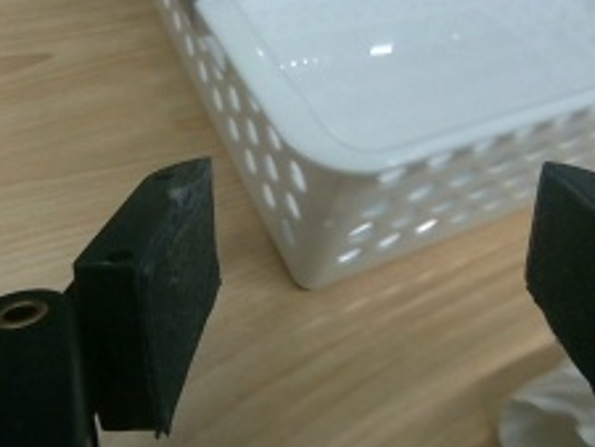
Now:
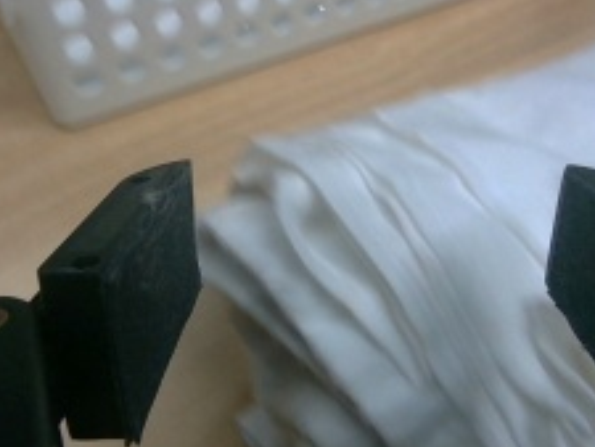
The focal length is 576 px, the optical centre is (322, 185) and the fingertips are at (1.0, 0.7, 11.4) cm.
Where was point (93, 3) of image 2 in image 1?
[399, 199]
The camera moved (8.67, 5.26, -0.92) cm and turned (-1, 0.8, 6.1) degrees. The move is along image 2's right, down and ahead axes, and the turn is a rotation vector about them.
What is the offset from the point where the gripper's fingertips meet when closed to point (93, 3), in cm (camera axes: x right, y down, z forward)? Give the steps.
Match in image 1: (399, 199)
Lens distortion: small
With the camera's turn undone = (399, 199) rotated by (1, -0.8, -6.1) degrees = (391, 181)
Disparity in x = 391 - 93 = 298 px
Pixels from centre = 391 - 322 = 69 px
Depth = (focal length * move right - pixels from centre * move ahead) / disparity = (576 * 8.67 - 69 * (-0.92)) / 298 = (4993.92 - (-63.48)) / 298 = 5057.4 / 298 = 17.0 cm
Right of the camera = (x - centre x) * depth / focal length = (93 - 322) * 17.0 / 576 = -6.8 cm
Down from the camera = (y - centre y) * depth / focal length = (3 - 185) * 17.0 / 576 = -5.4 cm
Offset = (right, down, depth) - fingertips = (-6.8, -5.4, 17.0) - (1.0, 0.7, 11.4) = (-7.8, -6.1, 5.6) cm
Between the fingers? no
